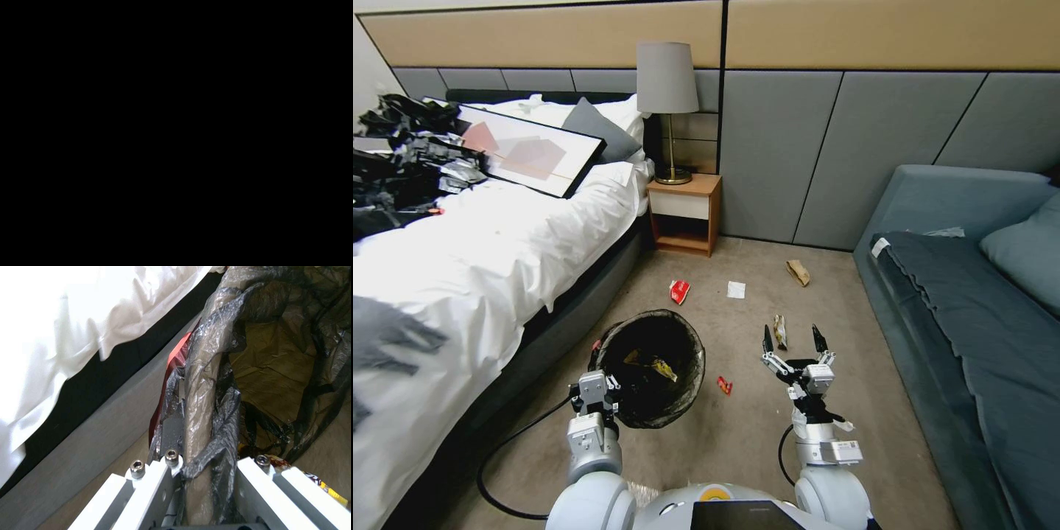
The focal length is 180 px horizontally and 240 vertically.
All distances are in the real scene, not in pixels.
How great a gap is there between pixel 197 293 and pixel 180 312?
105 mm

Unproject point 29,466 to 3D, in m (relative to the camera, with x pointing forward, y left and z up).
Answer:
(0.452, 0.364, -0.126)

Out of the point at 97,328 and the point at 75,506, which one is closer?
the point at 97,328

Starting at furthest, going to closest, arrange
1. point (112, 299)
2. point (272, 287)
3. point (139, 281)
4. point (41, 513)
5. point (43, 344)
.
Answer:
point (41, 513) > point (139, 281) > point (112, 299) > point (43, 344) > point (272, 287)

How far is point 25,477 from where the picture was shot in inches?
18.12

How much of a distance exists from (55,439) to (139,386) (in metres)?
0.262

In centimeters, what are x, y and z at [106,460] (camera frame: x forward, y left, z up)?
(61.5, 23.2, -15.4)

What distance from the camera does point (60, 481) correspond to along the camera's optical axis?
527mm

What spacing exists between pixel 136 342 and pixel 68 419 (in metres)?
0.249

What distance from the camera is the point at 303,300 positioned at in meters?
0.160

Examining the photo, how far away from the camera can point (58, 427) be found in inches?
18.42

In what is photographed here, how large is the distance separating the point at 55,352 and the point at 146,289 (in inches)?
9.55

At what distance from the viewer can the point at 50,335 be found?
0.282 meters

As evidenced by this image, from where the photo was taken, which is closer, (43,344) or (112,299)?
(43,344)

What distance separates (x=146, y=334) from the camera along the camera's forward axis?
0.573 meters

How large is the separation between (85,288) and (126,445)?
44.0 cm

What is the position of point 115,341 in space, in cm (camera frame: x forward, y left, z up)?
(38.9, 12.7, 9.5)

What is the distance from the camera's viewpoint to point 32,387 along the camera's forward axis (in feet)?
0.903

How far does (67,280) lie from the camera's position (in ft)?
0.955

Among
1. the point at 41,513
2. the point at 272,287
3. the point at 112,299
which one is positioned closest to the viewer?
the point at 272,287

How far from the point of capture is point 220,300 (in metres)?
0.114

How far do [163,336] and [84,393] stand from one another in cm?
29.3

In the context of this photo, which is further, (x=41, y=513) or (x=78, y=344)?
(x=41, y=513)
